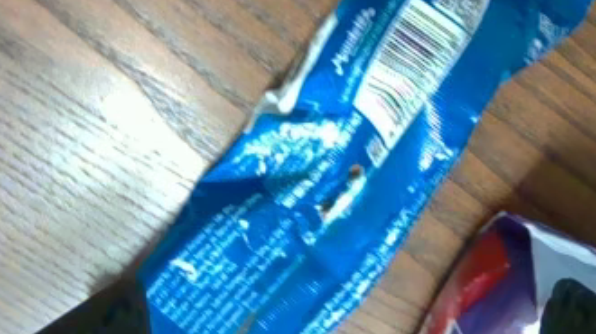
Q: Looking at this photo, what's the depth of the blue packet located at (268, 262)?
A: about 6.5 inches
Q: How far sideways must you move the gripper to be aligned with the blue packet?
A: 0.8 inches to the left
